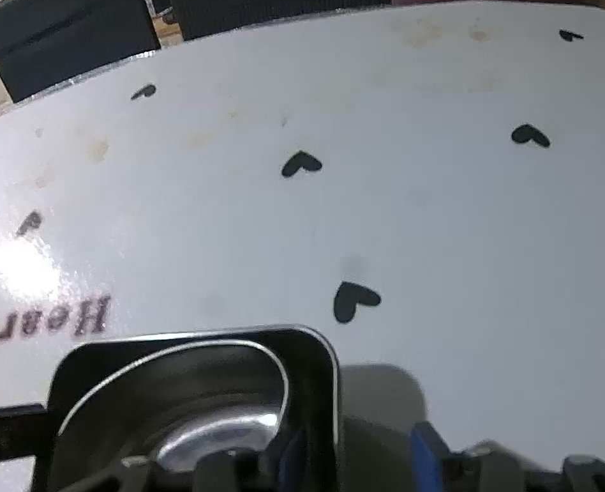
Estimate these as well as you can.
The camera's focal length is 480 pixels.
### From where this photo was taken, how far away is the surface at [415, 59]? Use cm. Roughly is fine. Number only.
37

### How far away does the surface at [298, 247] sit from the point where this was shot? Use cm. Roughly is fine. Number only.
26

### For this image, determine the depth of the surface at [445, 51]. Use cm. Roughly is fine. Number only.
37

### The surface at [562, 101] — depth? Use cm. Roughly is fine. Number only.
31

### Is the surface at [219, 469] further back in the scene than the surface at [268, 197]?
no

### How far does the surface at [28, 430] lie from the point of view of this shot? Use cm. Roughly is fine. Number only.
15

